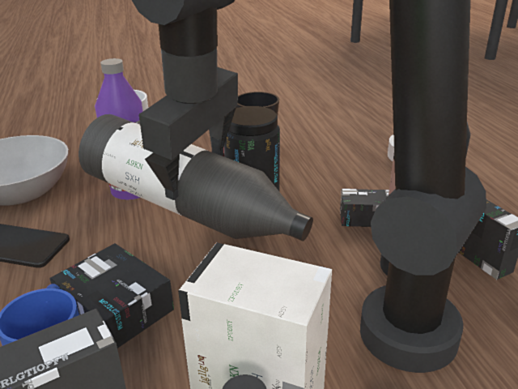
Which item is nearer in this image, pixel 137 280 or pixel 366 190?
pixel 137 280

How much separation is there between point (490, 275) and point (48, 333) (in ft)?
1.69

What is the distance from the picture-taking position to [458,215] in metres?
0.44

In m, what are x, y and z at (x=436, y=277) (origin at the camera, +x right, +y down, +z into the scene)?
(0.163, 0.076, 0.484)

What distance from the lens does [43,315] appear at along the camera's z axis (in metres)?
0.51

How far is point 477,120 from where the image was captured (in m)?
1.05

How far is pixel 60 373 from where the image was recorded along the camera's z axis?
0.33 m

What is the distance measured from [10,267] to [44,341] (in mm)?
380

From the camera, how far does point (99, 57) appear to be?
1.48 metres

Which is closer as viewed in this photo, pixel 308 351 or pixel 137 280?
pixel 308 351

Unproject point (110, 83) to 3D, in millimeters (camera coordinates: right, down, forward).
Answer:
(-208, -156, 738)

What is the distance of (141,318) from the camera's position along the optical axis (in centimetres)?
56.6

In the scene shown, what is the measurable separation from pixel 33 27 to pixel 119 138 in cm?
137.5

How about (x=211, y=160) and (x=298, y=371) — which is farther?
(x=211, y=160)

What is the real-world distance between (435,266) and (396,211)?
58mm

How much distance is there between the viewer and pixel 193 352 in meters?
0.41

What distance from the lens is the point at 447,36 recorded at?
385 mm
